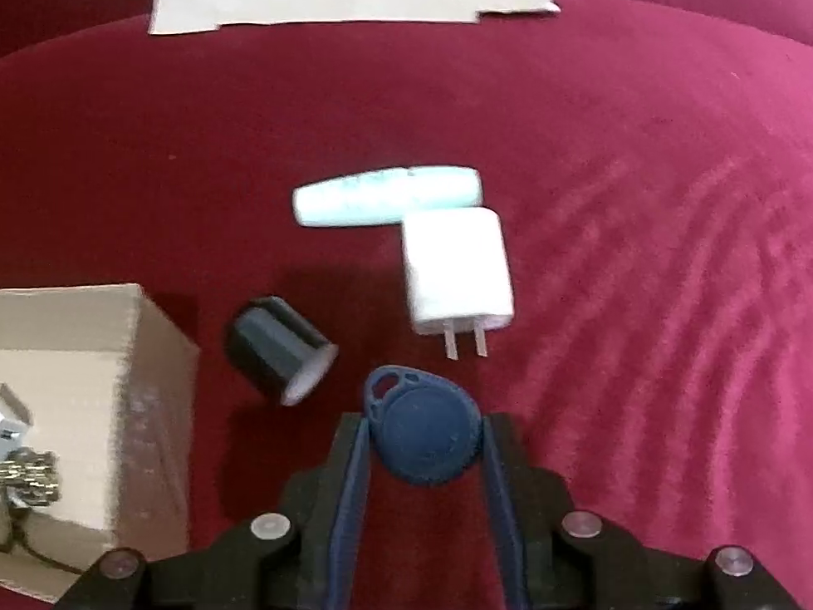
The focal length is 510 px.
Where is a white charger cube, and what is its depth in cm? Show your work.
Pixel: (456, 262)
Edge pixels: (451, 209), (463, 332)
Apparent size = √((463 - 451)² + (332 - 209)²) = 124 px
True size ≈ 5.6 cm
Depth = focal length · true size / apparent size = 510 · 5.6 / 124 = 23.0 cm
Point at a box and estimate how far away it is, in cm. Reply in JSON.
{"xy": [95, 366], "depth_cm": 21.3}
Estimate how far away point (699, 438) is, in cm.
21.9
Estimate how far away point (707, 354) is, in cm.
23.6
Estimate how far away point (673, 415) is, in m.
0.223
